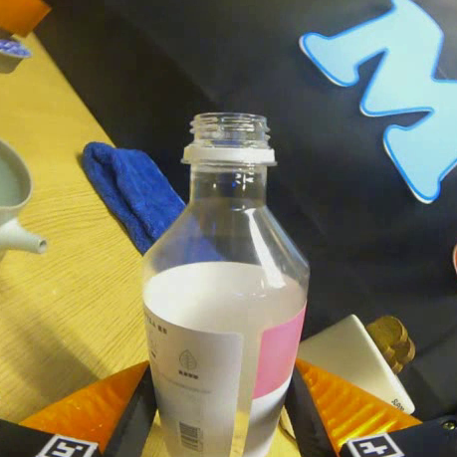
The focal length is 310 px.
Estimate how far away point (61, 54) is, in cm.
45.4
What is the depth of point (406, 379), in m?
0.535
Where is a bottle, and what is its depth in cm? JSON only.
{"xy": [227, 269], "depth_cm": 8.8}
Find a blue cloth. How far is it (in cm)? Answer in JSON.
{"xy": [129, 182], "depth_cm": 38.8}
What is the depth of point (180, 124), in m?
0.456
